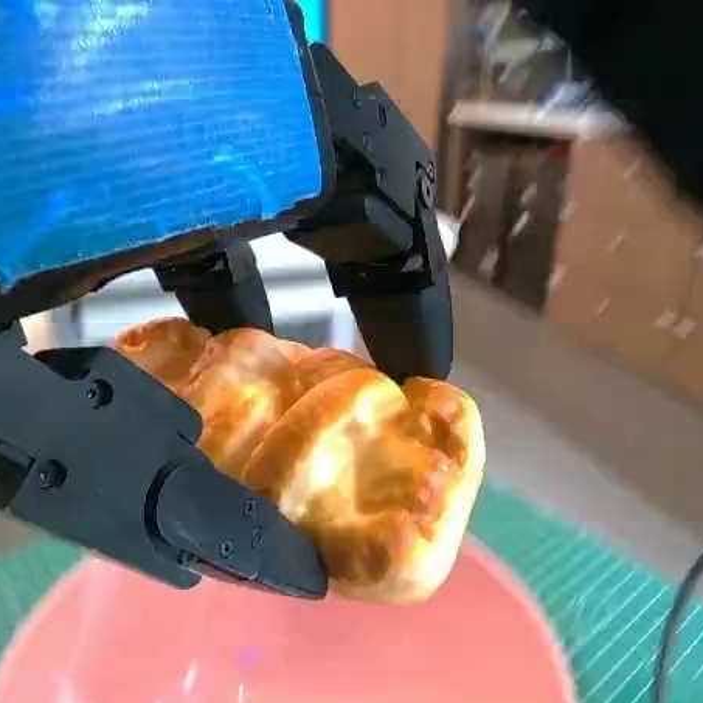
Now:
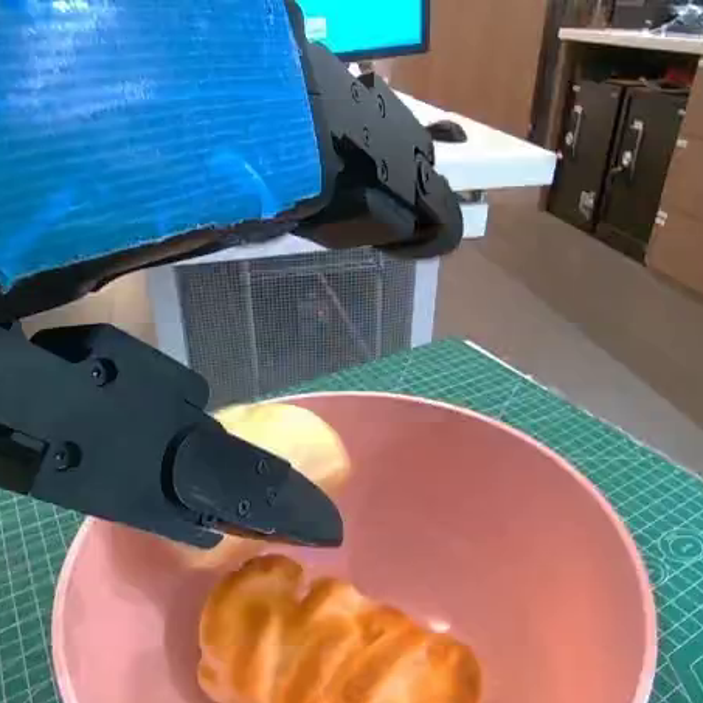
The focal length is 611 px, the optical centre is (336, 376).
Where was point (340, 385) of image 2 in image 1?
hidden
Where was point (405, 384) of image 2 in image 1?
hidden
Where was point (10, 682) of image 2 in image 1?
out of view
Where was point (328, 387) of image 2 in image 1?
hidden
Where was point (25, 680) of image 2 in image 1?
out of view
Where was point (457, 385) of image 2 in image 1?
hidden
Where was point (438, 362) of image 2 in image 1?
hidden
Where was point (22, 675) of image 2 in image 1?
out of view
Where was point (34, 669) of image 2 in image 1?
out of view
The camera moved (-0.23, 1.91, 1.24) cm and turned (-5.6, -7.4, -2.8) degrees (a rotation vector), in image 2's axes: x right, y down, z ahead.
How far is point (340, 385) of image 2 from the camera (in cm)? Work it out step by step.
Match in image 1: hidden, so can't triangulate
Depth ≈ 47.6 cm
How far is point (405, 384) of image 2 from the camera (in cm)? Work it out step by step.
Match in image 1: hidden, so can't triangulate
Depth ≈ 48.1 cm
